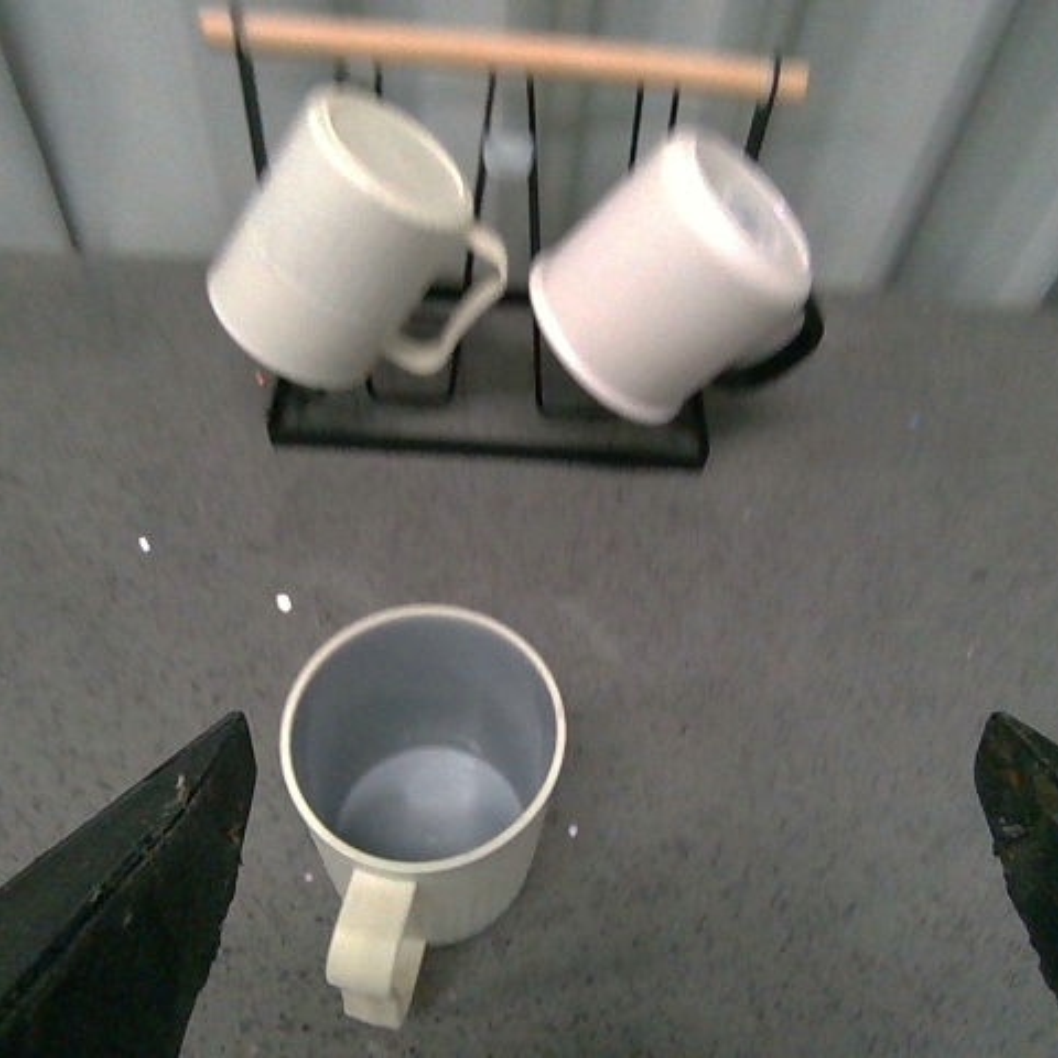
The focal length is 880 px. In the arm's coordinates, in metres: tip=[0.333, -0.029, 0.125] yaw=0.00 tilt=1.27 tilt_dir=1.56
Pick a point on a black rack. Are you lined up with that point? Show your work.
Black rack: at (470, 408)
Going straight down, the gripper lands: below the image
Gap right in the image ≈ -0.032 m
Gap up in the image ≈ 0.317 m
Image right, in the arm's axes = (cos(yaw), sin(yaw)) = (cos(0.00), sin(0.00)) = (1.000, 0.000)
Image up, in the arm's axes = (-sin(yaw), cos(yaw)) = (0.000, 1.000)
Move = gap right · image right + gap up · image up = -0.032 · (1.000, 0.000) + 0.317 · (0.000, 1.000) = (-0.032, 0.317) m
Target = tip + move = (0.333, -0.029) + (-0.032, 0.317) = (0.301, 0.288) m
Distance to move = √((-0.032)² + 0.317²) = 0.319 m
Lined up (within 0.02 m)? 0.319 ≥ 0.02, so no
